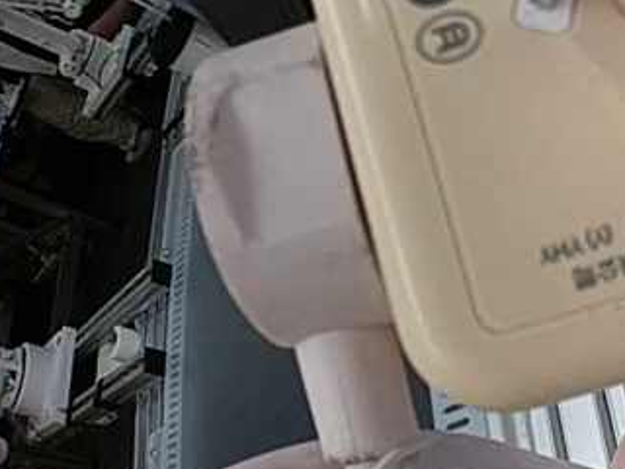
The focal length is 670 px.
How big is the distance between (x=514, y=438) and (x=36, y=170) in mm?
3666

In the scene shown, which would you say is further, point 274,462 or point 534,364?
point 274,462

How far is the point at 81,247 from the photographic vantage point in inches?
139.86

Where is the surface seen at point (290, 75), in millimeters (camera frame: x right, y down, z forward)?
(-2, -15, 64)

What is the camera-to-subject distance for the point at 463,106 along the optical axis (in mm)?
54

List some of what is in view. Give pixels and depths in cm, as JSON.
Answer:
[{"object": "pink plug", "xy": [272, 188], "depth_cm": 6.3}]

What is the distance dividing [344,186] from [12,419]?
3.368ft

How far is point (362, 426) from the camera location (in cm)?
7.1

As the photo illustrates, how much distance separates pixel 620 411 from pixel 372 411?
0.277 metres

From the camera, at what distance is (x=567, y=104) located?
5.1 cm

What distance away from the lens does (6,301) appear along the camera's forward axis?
3.414 metres

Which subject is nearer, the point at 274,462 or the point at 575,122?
the point at 575,122

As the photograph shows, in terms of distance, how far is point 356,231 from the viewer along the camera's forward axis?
0.062 metres

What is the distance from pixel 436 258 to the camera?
0.054 m

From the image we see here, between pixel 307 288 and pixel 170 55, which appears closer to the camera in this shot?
pixel 307 288

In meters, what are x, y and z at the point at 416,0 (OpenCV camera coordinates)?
(0.009, -0.021, 0.056)

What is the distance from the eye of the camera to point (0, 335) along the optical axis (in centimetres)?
329.5

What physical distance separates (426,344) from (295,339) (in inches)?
0.82
